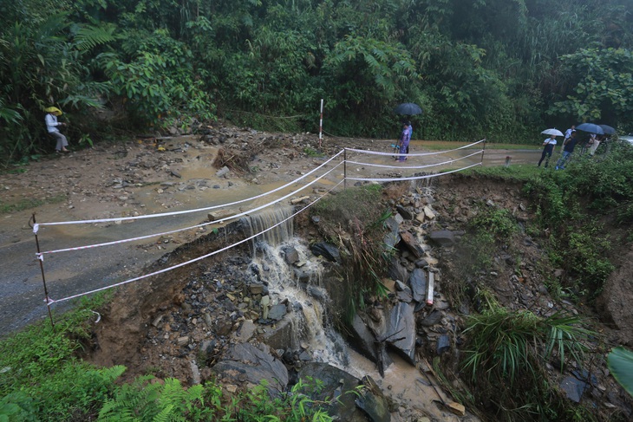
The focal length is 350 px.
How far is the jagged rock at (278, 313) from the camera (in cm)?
589.1
